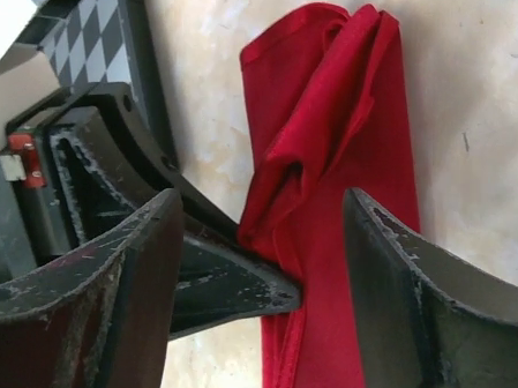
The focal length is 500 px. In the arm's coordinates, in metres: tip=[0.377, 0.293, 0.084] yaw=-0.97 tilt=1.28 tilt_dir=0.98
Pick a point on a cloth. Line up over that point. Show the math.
Cloth: at (321, 64)
Going straight down, the gripper lands at: (399, 210)
Offset right in the image ≈ -0.009 m
Offset up in the image ≈ 0.054 m
Image right, in the arm's axes = (cos(yaw), sin(yaw)) = (cos(-0.97), sin(-0.97)) = (0.565, -0.825)
Image up, in the arm's axes = (-sin(yaw), cos(yaw)) = (0.825, 0.565)
Move = offset right × image right + offset up × image up = -0.009 × (0.565, -0.825) + 0.054 × (0.825, 0.565) = (0.039, 0.038) m
New position = tip + move = (0.377, 0.293) + (0.039, 0.038) = (0.416, 0.331) m
Length of the move = √(0.039² + 0.038²) = 0.054 m
Lined up already (within 0.02 m)? 0.054 ≥ 0.02, so no
